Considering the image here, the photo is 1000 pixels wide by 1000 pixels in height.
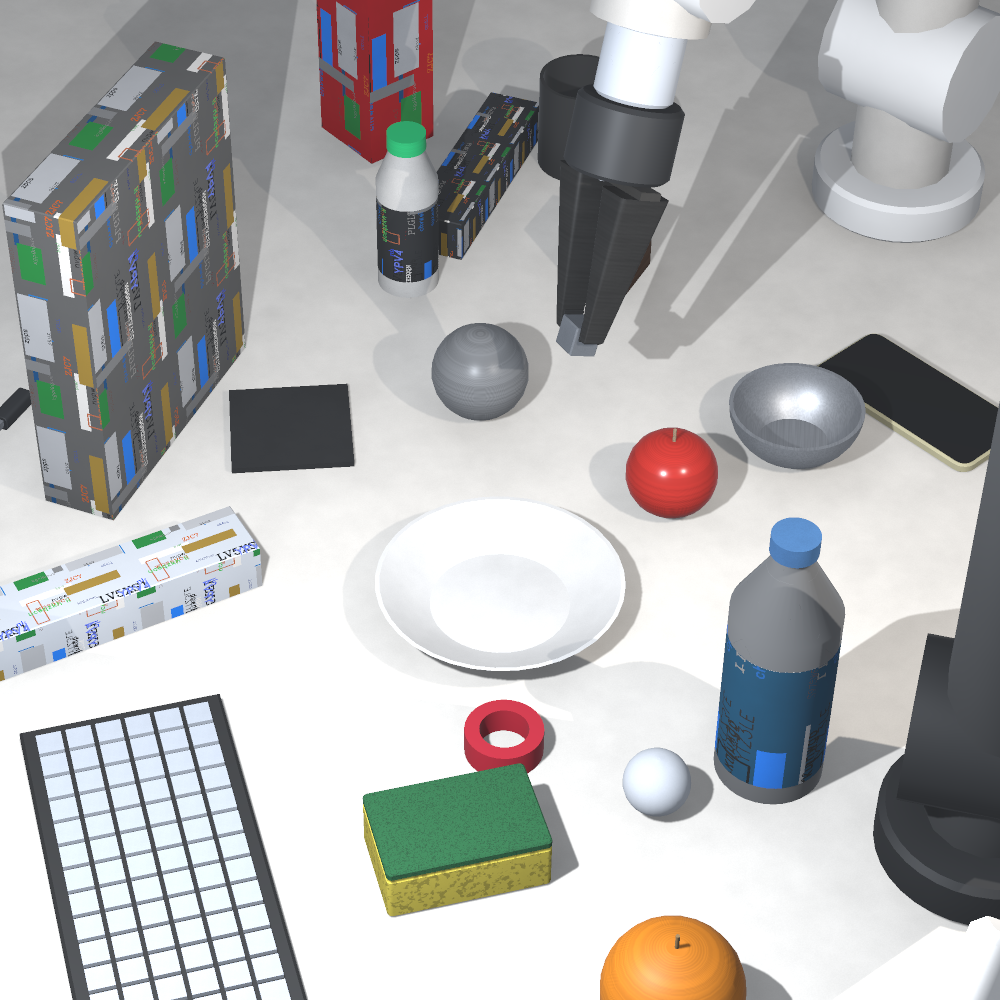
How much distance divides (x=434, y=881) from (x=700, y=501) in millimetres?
383

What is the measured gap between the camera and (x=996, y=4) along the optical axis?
2.303 m

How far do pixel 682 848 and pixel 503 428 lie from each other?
1.354 feet

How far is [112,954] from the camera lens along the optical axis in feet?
4.851

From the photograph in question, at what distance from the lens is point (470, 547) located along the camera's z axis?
5.739 ft

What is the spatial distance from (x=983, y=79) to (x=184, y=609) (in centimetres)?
76.2

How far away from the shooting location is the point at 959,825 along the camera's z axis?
4.938ft

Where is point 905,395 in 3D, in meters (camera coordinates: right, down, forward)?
(0.302, -0.078, 1.875)

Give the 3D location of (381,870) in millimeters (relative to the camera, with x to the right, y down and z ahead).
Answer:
(-71, 222, 1510)

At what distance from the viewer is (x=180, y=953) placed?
148.0 cm

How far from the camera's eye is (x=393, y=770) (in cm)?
160.6

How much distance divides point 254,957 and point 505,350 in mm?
529

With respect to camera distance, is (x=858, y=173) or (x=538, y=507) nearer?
(x=538, y=507)

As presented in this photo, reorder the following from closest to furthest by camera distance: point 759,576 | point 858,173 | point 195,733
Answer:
point 759,576
point 195,733
point 858,173

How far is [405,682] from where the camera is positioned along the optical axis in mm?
1663

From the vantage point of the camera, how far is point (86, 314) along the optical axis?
1.652 metres
